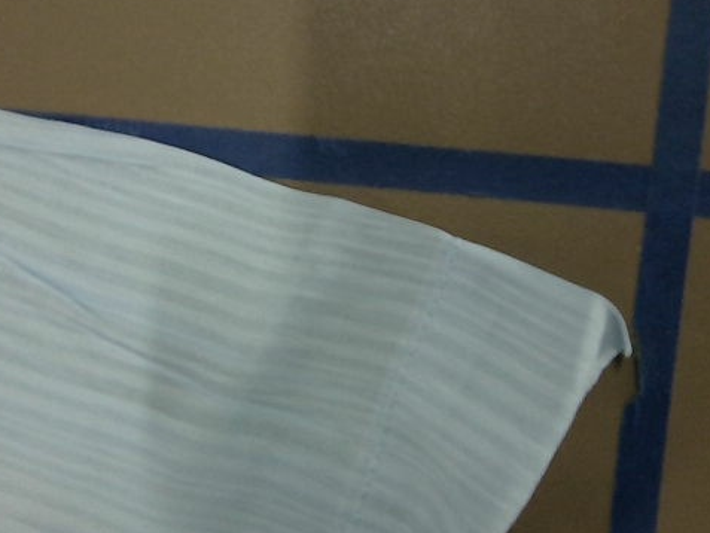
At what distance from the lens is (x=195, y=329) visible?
0.155 metres

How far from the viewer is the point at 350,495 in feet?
0.509

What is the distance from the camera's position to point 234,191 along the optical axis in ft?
0.504

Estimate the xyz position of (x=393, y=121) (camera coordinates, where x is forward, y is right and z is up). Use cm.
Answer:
(15.1, 0.9, 3.2)

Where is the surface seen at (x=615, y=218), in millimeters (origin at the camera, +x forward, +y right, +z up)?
(150, 57, 11)

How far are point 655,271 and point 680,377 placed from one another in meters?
0.024

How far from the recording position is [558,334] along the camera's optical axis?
14.9cm

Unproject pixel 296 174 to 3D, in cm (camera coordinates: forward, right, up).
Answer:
(15.4, -1.3, 2.1)

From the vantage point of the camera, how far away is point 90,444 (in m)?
0.159

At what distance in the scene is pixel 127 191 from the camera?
0.155 metres

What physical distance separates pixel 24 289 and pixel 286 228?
0.062 meters

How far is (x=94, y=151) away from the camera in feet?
0.511

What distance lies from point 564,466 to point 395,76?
0.309 feet

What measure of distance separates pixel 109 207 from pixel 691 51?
0.132 m

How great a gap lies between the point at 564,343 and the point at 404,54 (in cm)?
7.2

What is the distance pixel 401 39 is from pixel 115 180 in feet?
0.234

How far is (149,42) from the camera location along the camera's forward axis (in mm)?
154

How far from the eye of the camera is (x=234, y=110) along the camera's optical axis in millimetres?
154
